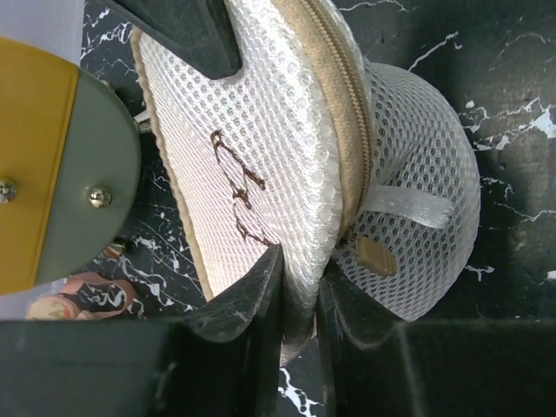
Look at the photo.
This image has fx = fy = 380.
1. Tell me the distance from the camera to the surface at (311, 253). (Unit: millimeters) Just the number.
113
2. the depth at the surface at (203, 74) in millimeters? Just the number.
127
3. please estimate depth for the surface at (379, 23)
(Unit: millimeters) Just the number.
242
4. Give the 3D distance separating the surface at (31, 127) and the surface at (288, 246). (Unit: millimeters) Just the number.
289
5. Compute the depth difference, the surface at (514, 284) minus the surface at (288, 246). (Unit: millimeters) Just the number.
58
